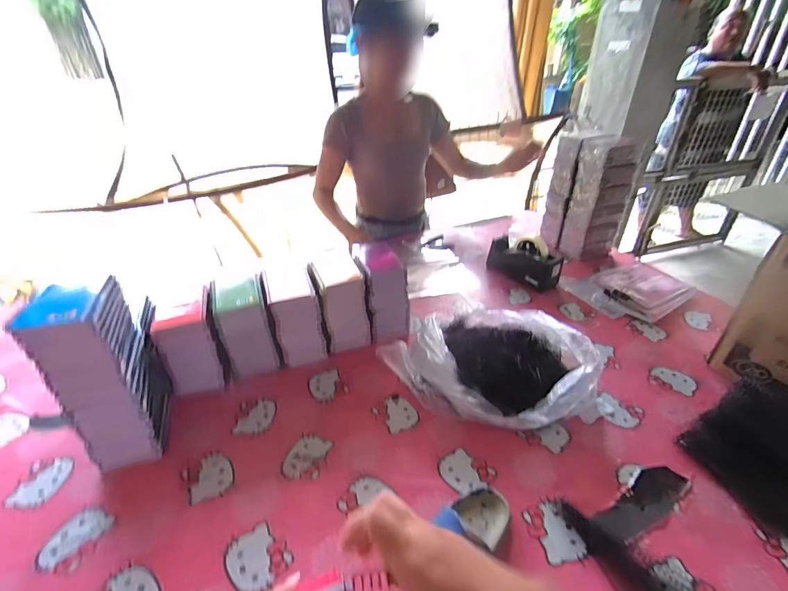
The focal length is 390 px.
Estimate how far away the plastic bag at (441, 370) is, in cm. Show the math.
Opposite edges: (379, 349), (599, 380)
Physical span ~ 43.0 cm
Span in the image = sqrt((599 - 379)**2 + (380 - 349)**2) = 222 px
Depth = focal length * physical span / span in the image = 390 * 43.0 / 222 = 75.5 cm
